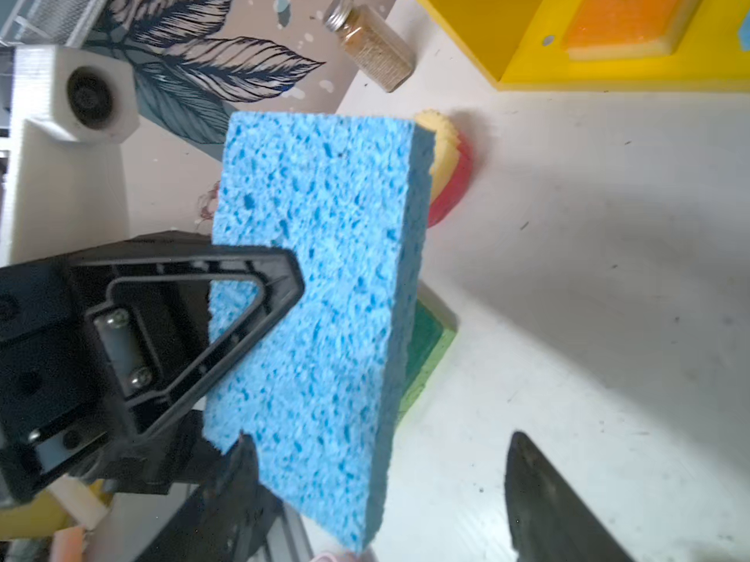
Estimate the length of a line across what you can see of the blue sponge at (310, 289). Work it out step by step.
Physical size ≈ 12.2 cm
Opposite edges: (282, 498), (335, 116)
Size in the image = √((335 - 282)² + (498 - 116)²) = 386 px
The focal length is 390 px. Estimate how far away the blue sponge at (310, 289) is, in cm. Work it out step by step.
Depth = focal length · physical size / size in the image = 390 · 12.2 / 386 = 12.3 cm
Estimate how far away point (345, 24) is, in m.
0.453
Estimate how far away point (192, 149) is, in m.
0.616
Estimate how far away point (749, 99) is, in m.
0.206
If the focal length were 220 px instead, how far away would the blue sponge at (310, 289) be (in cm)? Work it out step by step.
Depth = focal length · physical size / size in the image = 220 · 12.2 / 386 = 7.0 cm
